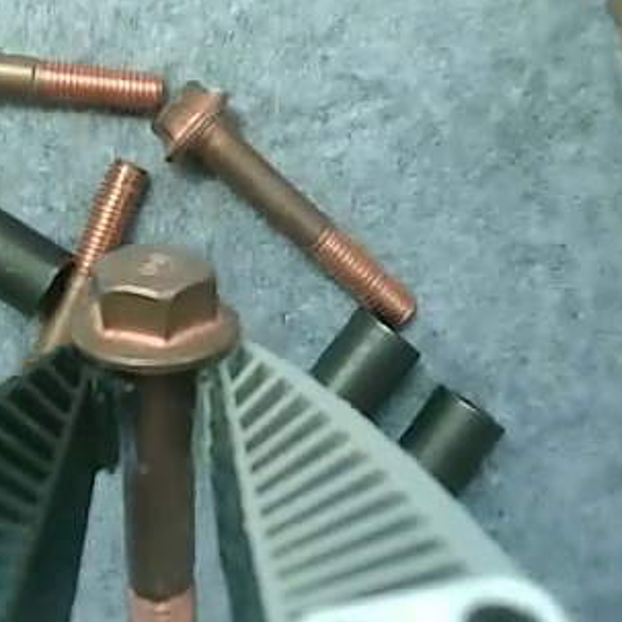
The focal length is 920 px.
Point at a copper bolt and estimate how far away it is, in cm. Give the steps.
Position in the image: (193, 124)
Opposite edges: (171, 101), (366, 309)
Size in pixels = sqrt((366 - 171)^2 + (309 - 101)^2) = 285 px
Physical size: about 6.7 cm
Depth = focal length * physical size / size in pixels = 920 * 6.7 / 285 = 21.6 cm
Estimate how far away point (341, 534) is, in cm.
8.9
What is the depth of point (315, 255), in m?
0.21
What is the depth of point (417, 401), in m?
0.22
